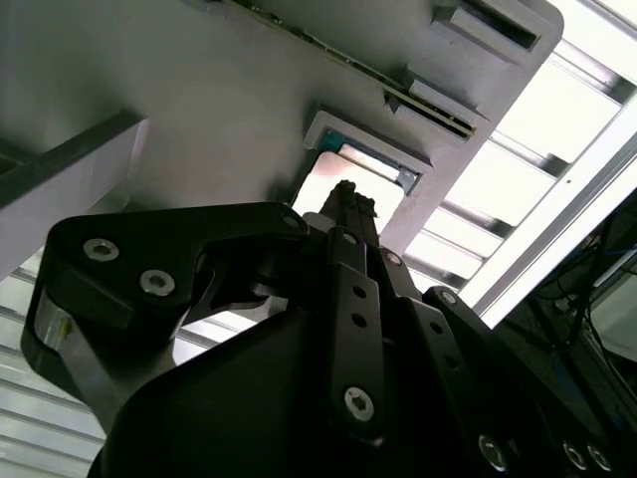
Let me know the depth of the spot at [120, 402]. Use mm. -> 61
Identify the one closer to the camera: the spot at [525, 144] or the spot at [621, 356]. -> spot at [525, 144]
If you measured straight from the spot at [525, 144] to the spot at [621, 356] with a ruler, what would you get? Use mm. -> 1411
What is the true 3D distance from the spot at [219, 69] to the spot at [33, 205]? Use mm. -> 91
Say the depth of the spot at [33, 205]. Use mm. -> 120
